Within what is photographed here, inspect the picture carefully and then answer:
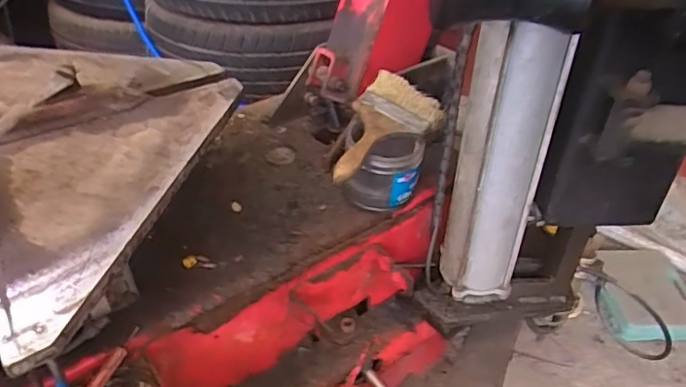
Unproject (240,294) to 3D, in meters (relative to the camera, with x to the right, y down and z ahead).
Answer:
(-0.123, 0.121, 0.660)

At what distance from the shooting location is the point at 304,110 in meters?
0.94

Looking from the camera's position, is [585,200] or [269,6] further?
[269,6]

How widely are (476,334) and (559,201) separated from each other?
283 mm

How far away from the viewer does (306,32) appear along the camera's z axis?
3.938ft

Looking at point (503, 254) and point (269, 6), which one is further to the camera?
point (269, 6)

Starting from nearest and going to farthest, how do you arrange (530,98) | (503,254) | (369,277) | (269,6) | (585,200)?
(530,98) → (585,200) → (503,254) → (369,277) → (269,6)

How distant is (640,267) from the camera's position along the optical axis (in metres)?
1.25

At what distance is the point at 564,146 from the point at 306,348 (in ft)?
1.49

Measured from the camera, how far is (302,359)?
78.9 cm

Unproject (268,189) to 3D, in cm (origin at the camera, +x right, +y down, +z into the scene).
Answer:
(-10.9, -0.6, 80.0)

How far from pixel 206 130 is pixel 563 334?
3.220ft

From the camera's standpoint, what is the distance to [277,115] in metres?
0.97

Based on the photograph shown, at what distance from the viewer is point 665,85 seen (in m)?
0.49

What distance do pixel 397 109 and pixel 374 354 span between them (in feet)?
1.19

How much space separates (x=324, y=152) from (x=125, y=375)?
41.8 cm

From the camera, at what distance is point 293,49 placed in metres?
1.21

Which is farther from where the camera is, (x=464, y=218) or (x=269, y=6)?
(x=269, y=6)

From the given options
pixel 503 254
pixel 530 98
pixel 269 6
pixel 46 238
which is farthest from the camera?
pixel 269 6

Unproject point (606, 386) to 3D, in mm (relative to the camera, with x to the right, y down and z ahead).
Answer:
(539, 394, 1119)

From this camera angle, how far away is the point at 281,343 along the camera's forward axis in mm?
767

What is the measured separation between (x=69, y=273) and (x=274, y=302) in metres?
0.32

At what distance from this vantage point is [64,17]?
180.6cm
